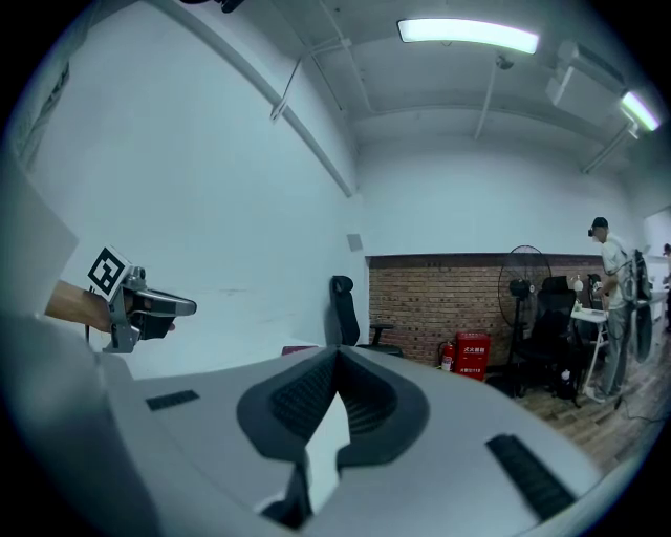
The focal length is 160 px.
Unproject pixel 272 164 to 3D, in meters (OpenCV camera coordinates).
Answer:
(-0.367, -0.587, 0.754)

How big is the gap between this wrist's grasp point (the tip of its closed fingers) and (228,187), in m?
0.737

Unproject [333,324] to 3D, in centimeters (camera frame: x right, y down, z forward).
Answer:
(-3.6, 52.8, 145.6)

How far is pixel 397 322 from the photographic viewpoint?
1.830 metres

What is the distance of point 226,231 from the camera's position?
553 millimetres

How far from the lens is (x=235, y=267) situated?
1.942 feet

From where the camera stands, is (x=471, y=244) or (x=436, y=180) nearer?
(x=471, y=244)

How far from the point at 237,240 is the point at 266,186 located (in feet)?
1.144

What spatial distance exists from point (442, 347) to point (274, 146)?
2.474 meters

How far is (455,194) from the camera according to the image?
1533 mm

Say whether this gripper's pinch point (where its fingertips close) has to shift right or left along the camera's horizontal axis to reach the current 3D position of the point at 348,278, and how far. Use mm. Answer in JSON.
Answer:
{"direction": "right", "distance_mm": 112}

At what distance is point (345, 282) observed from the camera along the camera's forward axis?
56.34 inches

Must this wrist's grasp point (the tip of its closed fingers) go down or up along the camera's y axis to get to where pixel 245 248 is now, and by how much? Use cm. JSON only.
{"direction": "up", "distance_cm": 14.6}

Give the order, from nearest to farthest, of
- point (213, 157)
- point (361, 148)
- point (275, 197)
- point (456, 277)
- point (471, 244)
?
point (213, 157) → point (275, 197) → point (471, 244) → point (456, 277) → point (361, 148)

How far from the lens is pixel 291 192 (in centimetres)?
92.6

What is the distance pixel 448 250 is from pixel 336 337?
1.534m

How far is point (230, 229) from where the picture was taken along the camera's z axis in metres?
0.567

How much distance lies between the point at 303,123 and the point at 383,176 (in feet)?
4.408

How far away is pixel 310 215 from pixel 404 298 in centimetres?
144.1

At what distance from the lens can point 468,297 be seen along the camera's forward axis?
5.026ft

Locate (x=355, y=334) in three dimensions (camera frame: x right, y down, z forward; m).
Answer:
(0.174, 0.621, 1.442)

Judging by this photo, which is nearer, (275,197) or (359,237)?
(275,197)

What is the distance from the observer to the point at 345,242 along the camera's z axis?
1776mm

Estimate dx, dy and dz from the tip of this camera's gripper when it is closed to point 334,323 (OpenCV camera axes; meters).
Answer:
(-0.019, 0.470, 1.363)

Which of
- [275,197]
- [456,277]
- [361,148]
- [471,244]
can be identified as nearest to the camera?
[275,197]

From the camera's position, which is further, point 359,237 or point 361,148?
point 361,148

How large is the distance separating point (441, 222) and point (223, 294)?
6.736ft
